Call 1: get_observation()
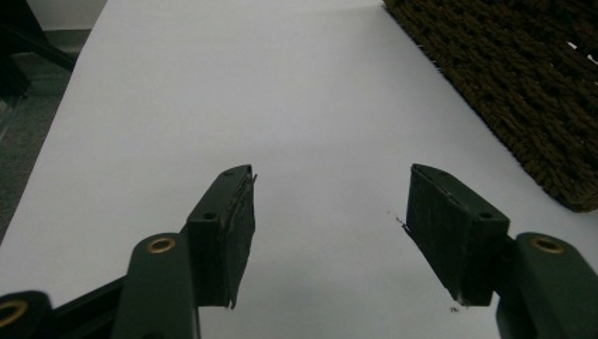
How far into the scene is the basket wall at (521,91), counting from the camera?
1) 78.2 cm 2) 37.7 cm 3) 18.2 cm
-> 3)
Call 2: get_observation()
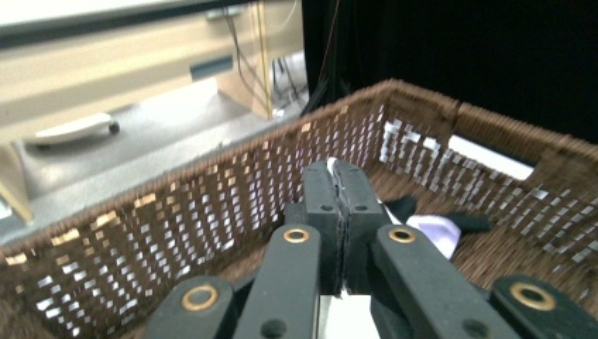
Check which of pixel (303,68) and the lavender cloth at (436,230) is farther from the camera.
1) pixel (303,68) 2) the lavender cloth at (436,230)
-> 1)
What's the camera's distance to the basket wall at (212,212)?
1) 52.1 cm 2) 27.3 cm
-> 2)
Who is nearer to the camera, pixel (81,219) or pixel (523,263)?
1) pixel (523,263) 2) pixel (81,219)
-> 2)
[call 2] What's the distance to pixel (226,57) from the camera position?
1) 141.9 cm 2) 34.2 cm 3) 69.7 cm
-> 1)
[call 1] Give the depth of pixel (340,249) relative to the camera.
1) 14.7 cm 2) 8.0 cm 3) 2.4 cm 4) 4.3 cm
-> 1)
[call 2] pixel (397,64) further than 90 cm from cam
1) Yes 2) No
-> 1)
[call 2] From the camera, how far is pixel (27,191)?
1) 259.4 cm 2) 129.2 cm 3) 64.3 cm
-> 2)
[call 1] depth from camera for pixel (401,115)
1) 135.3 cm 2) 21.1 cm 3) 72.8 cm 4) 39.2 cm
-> 2)
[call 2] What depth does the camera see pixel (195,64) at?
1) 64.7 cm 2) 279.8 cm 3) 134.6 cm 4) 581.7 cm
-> 3)
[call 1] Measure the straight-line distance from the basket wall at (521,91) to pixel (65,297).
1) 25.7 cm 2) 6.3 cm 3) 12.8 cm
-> 1)
